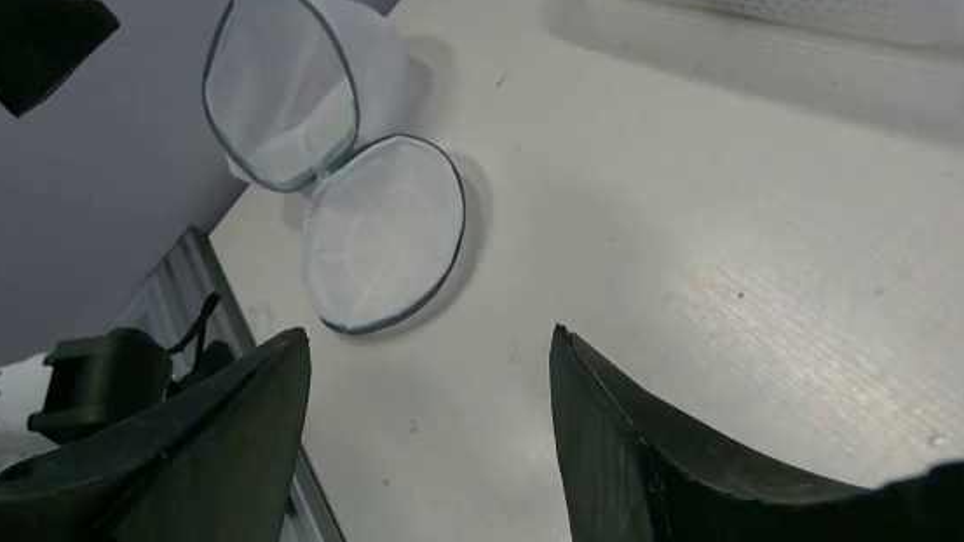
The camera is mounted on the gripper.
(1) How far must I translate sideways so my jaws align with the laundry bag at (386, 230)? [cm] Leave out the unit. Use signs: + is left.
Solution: 4.9
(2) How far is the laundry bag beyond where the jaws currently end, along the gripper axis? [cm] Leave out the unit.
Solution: 28.7
